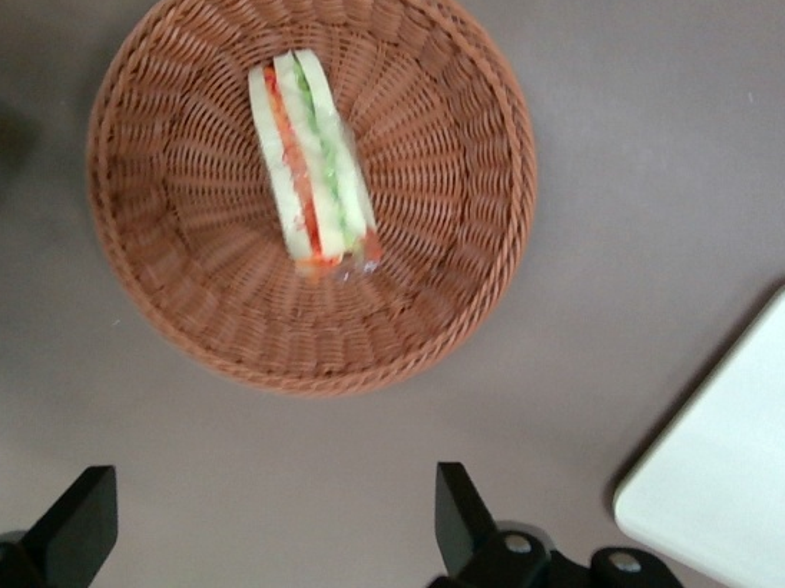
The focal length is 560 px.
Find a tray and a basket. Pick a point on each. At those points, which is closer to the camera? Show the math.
Tray: pixel (738, 474), depth: about 47.2 cm
Basket: pixel (151, 259), depth: about 39.6 cm
Comparison: 39.6 < 47.2
Closer to the camera: basket
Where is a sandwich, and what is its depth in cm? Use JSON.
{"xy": [311, 162], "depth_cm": 31.3}
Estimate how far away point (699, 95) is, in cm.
39.0
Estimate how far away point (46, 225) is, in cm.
43.0
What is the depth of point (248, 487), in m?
0.49
